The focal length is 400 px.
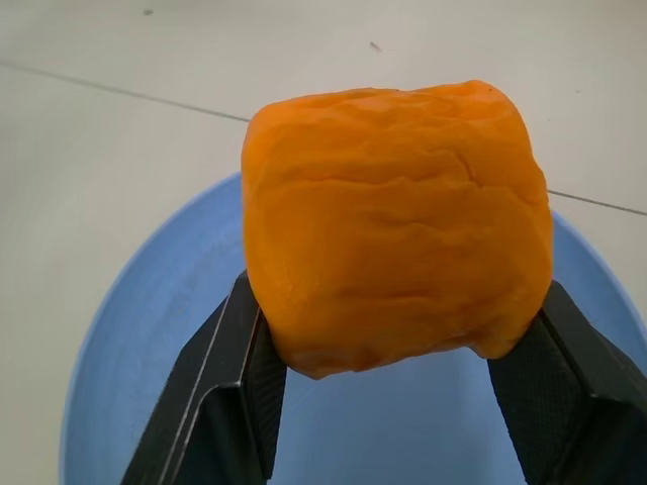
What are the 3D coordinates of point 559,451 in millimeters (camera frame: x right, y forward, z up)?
(39, 64, -34)

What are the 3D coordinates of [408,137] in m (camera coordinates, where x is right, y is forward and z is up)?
(0.015, 0.066, 0.017)

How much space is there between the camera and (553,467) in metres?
0.065

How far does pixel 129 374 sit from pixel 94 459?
0.030 metres

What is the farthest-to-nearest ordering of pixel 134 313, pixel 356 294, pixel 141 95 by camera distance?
pixel 141 95
pixel 134 313
pixel 356 294

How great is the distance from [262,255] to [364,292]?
0.018m

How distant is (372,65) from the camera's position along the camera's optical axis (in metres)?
0.266

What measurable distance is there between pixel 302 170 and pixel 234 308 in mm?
27

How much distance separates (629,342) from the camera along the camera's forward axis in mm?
136

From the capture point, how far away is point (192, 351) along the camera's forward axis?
0.064 m

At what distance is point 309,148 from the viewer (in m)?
0.066

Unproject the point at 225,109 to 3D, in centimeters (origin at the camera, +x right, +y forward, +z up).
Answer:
(-6.0, 25.8, 8.5)

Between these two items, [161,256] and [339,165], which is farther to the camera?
[161,256]

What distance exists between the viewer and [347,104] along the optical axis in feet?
0.238

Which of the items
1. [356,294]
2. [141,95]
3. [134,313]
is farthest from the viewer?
[141,95]

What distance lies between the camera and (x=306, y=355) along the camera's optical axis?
0.215 feet

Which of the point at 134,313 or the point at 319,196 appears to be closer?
the point at 319,196

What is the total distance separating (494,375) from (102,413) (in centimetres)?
13.8

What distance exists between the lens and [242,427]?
0.062 meters

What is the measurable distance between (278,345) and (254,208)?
23 millimetres

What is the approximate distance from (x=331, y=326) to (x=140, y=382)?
0.125 metres

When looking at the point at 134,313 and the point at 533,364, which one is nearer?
the point at 533,364

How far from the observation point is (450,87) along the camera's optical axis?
7.8 cm
